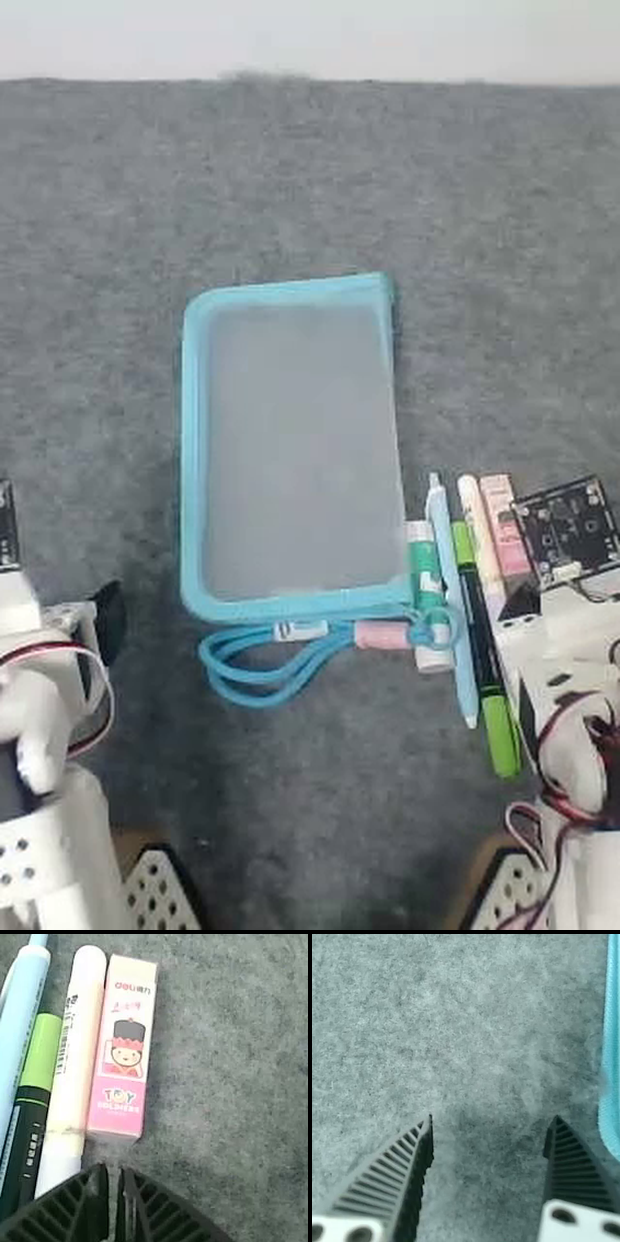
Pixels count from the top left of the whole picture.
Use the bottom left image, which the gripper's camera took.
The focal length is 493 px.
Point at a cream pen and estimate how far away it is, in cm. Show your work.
Location: (72, 1059)
Edges: (55, 1069), (92, 1076)
Size in the image = √((92 − 55)² + (1076 − 1069)²) = 38 px
Real size ≈ 1.1 cm
Depth = focal length × real size ÷ size in the image = 493 × 1.1 ÷ 38 = 14.3 cm
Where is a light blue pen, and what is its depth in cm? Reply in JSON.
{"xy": [10, 1059], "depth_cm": 14.9}
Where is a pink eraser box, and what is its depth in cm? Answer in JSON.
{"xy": [124, 1064], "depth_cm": 15.0}
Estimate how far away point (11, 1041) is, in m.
0.150
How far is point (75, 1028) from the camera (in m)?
0.153
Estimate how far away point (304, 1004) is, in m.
0.184
